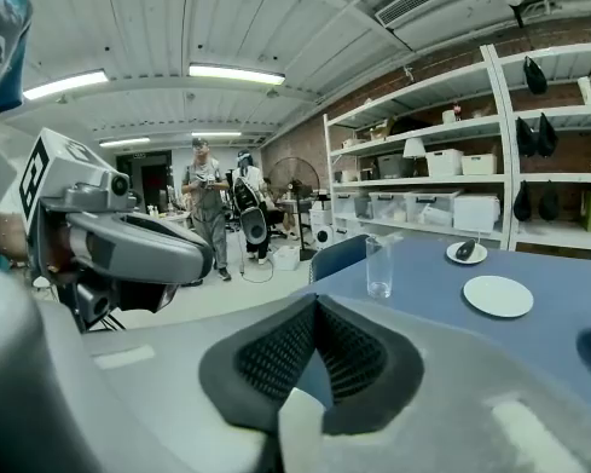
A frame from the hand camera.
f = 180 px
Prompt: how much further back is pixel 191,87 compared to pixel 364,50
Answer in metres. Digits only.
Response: 0.4

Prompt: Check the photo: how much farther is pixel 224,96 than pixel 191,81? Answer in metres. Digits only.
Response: 0.8

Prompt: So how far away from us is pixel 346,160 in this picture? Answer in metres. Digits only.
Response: 2.7

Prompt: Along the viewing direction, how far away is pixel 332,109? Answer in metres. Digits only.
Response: 2.7

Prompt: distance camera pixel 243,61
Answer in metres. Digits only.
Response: 1.8

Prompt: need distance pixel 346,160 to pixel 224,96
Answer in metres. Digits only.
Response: 2.5

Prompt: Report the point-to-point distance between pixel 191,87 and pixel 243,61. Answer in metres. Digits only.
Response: 0.9

